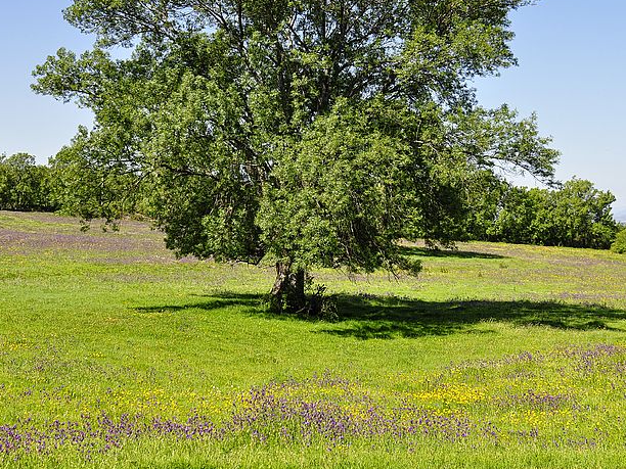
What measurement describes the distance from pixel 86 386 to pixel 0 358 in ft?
12.9

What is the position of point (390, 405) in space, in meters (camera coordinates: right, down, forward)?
(1.67, 3.68, 14.39)

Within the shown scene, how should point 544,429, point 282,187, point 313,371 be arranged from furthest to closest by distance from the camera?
1. point 282,187
2. point 313,371
3. point 544,429

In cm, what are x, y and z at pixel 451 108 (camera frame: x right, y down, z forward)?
(616, -560, 2906)

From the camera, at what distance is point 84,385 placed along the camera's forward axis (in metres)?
15.6

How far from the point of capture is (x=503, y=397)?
15038mm

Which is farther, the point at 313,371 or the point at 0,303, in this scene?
the point at 0,303

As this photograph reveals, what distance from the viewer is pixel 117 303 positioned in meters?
31.0

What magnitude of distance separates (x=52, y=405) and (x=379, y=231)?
15.0 meters

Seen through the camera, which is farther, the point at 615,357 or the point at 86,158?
the point at 86,158

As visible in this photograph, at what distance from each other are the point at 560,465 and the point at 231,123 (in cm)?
1912

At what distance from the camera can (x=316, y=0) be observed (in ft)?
93.7

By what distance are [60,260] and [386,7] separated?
107 feet

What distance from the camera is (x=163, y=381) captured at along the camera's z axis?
16.6m

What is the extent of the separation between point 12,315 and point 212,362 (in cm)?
1034

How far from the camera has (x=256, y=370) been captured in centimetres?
1903

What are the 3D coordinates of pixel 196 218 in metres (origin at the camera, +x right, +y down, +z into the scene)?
(-4.86, -0.70, 28.06)

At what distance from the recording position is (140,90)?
27646 mm

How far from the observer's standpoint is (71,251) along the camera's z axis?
188ft

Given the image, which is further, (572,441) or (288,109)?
(288,109)

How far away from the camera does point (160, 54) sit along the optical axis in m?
29.5

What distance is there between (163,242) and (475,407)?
68833 mm

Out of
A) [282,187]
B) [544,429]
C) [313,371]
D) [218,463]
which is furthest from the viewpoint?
[282,187]
